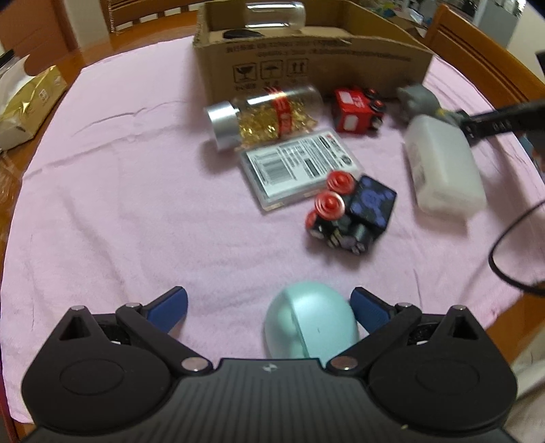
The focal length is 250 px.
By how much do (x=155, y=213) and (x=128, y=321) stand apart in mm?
110

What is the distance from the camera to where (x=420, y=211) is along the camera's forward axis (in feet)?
0.596

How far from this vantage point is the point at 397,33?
0.731ft

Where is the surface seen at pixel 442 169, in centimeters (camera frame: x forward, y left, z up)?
(15.6, -13.0, 4.5)

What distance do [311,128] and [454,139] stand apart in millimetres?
133

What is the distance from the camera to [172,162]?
196 millimetres

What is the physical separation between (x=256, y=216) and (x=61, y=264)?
0.536 ft

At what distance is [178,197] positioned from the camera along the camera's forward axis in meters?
0.180

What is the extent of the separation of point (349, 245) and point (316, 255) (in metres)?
0.023

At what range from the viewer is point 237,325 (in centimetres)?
14.2

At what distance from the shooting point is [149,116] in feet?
0.735

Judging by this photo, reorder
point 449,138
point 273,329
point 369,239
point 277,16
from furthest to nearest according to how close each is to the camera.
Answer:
point 277,16 > point 449,138 > point 369,239 > point 273,329

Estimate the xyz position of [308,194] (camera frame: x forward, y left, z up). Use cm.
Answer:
(18.0, -2.7, 2.5)

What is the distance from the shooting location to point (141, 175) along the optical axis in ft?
0.622

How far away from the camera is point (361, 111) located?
0.195 m

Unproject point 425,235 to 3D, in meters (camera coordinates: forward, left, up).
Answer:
(0.172, -0.122, -0.005)

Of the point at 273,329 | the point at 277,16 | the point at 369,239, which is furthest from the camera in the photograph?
the point at 277,16

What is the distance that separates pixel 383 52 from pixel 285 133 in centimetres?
13.7

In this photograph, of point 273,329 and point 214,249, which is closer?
point 273,329

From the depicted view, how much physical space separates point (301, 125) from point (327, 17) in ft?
1.073

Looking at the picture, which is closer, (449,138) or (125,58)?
(449,138)

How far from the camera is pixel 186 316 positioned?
14.2cm
